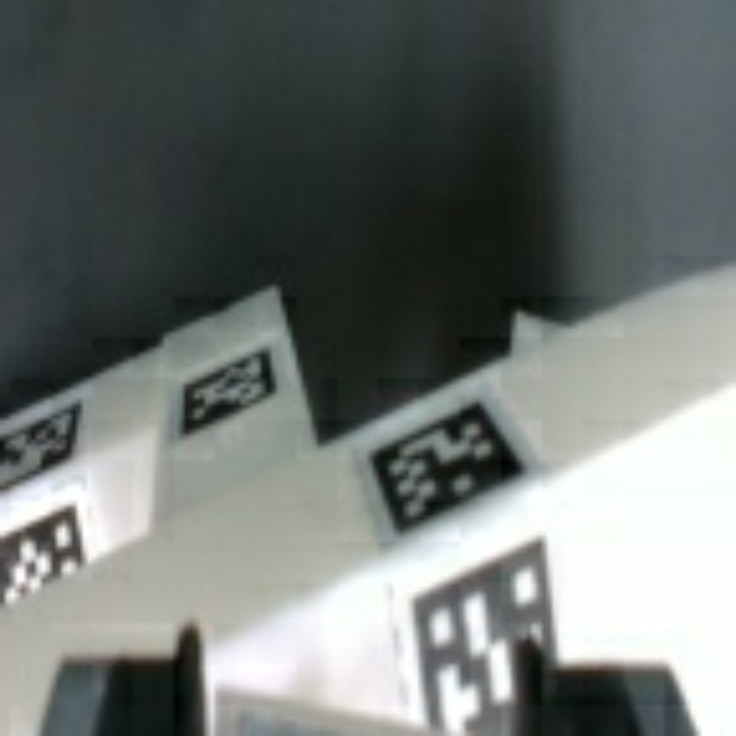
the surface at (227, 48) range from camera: 19.6 cm
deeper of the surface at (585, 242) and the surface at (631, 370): the surface at (585, 242)
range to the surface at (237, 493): 13.5 cm
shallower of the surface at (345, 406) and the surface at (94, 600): the surface at (94, 600)
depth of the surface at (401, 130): 20.9 cm
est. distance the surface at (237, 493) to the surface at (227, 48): 8.4 cm
